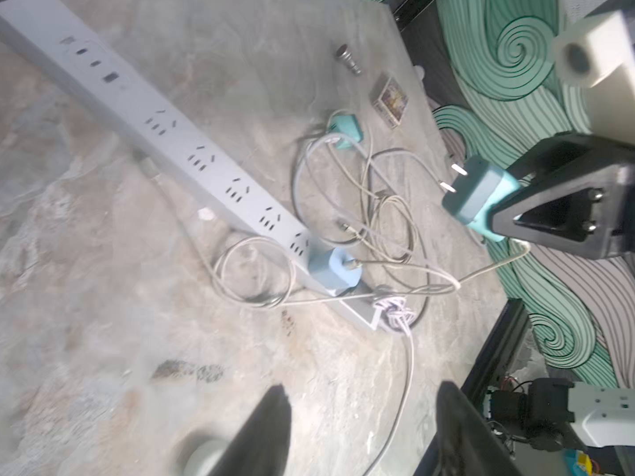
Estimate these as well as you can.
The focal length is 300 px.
To bring the power strip within the gripper's grasp, should the gripper travel toward the camera image's left side?
1) no
2) yes

2)

Would it be a mistake to describe the power strip as being to the right of the teal charger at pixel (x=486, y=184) in this photo?
1) no
2) yes

2)

